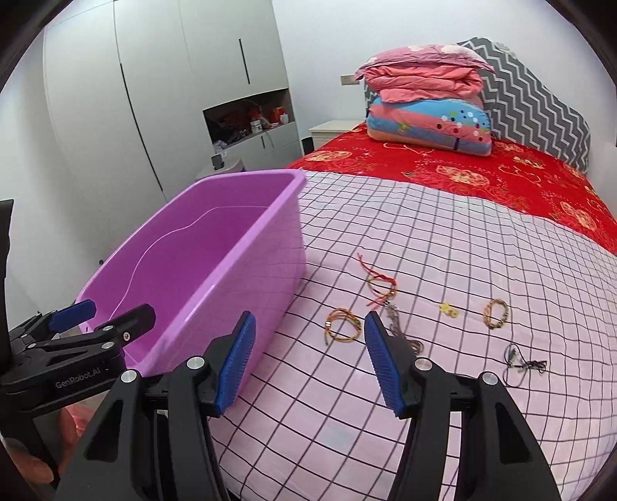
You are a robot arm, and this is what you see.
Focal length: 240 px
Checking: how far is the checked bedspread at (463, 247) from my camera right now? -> 0.434 meters.
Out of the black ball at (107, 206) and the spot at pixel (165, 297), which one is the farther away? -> I don't see a black ball.
